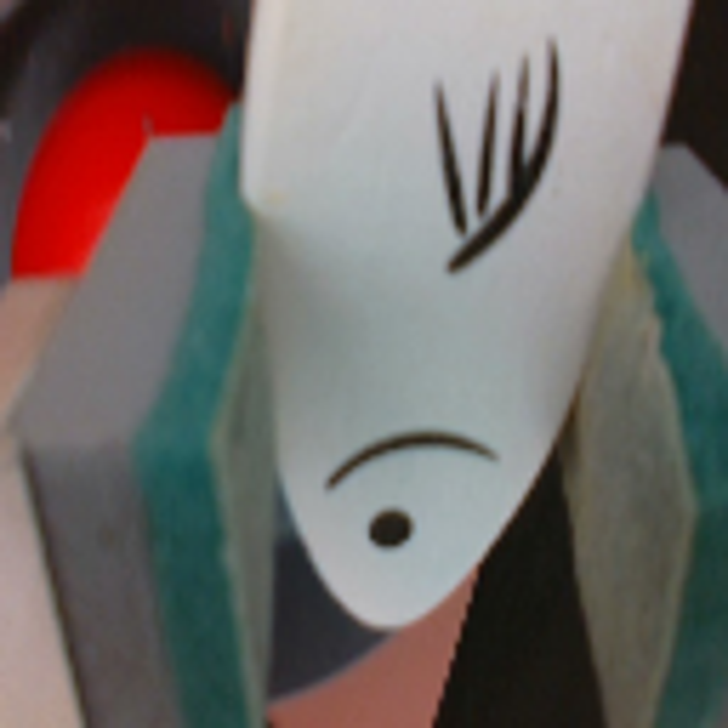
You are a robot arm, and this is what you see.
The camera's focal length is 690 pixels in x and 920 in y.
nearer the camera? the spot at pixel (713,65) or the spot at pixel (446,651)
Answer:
spot at pixel (713,65)
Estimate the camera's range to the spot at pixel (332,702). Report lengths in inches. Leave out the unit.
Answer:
11.4
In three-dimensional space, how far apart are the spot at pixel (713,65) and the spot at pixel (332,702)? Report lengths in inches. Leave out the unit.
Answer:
8.7
